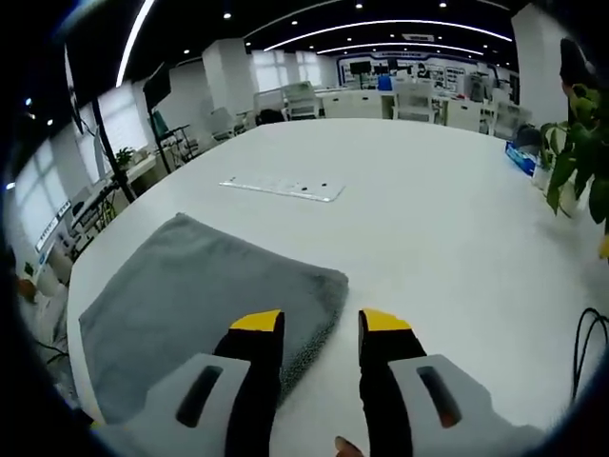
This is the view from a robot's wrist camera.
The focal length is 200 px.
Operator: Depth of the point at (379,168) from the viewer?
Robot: 364 mm
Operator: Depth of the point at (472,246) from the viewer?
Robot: 185 mm
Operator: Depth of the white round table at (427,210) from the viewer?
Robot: 247 mm
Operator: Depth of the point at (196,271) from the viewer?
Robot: 219 mm
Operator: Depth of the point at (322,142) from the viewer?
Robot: 541 mm
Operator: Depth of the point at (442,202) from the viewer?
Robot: 255 mm
